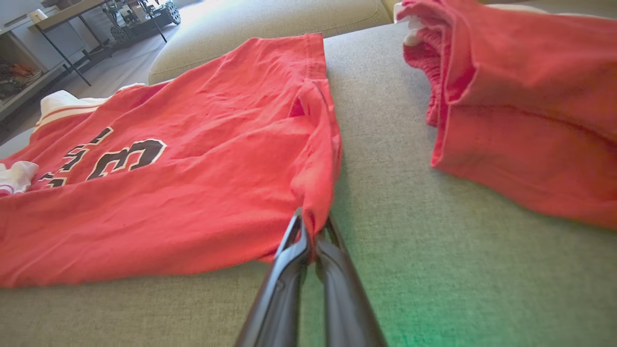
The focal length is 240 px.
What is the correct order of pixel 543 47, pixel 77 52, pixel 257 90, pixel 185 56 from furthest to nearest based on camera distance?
pixel 77 52 → pixel 185 56 → pixel 257 90 → pixel 543 47

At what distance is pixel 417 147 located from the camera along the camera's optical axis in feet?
0.465

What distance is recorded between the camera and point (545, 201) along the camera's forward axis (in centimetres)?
10.1

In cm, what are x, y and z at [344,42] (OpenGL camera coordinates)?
(4.1, 17.1, -26.6)

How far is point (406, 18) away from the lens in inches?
6.15

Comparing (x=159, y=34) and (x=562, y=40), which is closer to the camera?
(x=562, y=40)

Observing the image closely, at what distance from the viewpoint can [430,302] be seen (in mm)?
99

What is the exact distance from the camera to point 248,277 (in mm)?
119

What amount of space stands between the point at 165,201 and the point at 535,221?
0.191 meters

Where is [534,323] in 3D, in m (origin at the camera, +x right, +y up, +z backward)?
(0.087, -0.050, -0.087)

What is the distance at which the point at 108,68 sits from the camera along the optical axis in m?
1.956

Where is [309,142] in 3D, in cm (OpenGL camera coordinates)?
(0.0, 2.7, -12.7)

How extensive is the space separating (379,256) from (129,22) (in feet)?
10.958

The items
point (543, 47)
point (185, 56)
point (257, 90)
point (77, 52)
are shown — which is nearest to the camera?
point (543, 47)

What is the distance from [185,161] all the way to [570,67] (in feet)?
0.634

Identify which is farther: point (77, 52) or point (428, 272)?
point (77, 52)

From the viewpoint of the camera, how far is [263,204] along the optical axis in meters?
0.124

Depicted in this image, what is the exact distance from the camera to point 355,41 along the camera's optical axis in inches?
10.28

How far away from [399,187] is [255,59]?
0.179 metres

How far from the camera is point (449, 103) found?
101mm

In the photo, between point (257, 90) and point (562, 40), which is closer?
point (562, 40)

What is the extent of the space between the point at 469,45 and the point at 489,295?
10.2 centimetres

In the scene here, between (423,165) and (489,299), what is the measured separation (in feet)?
0.234
